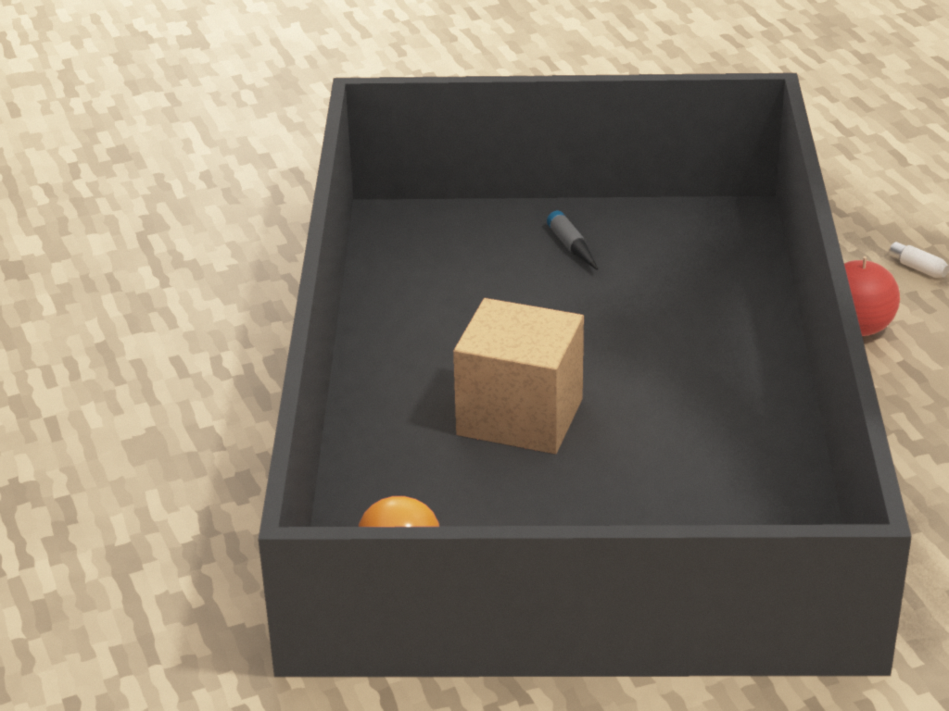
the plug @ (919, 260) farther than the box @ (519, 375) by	0.21 m
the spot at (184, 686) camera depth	1.25 m
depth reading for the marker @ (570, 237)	1.65 m
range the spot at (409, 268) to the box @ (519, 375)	0.27 m
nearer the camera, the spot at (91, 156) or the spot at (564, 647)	The spot at (564, 647)
